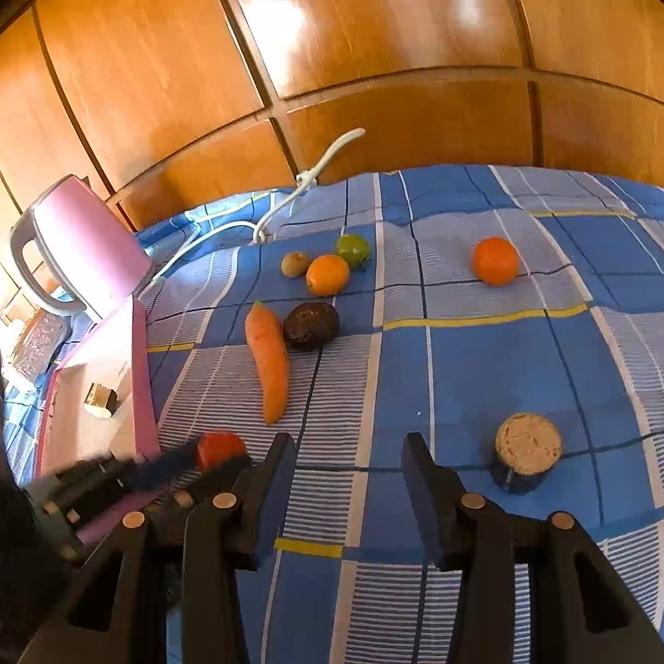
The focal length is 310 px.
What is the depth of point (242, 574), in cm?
13.7
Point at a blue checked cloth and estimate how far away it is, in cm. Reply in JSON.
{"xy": [605, 280], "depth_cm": 19.8}
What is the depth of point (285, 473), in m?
0.10
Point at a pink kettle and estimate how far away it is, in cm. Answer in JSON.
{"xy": [92, 254], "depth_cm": 32.2}
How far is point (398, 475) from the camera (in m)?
0.16
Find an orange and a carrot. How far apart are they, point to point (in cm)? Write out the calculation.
Orange: at (495, 261), depth ≈ 21.3 cm
Carrot: at (262, 326), depth ≈ 23.2 cm
Gap across the image ≈ 18.4 cm
Depth gap = 23.2 - 21.3 = 1.9 cm
Total distance = sqrt(gap across the image^2 + depth gap^2) = sqrt(18.4^2 + 1.9^2) = 18.5 cm
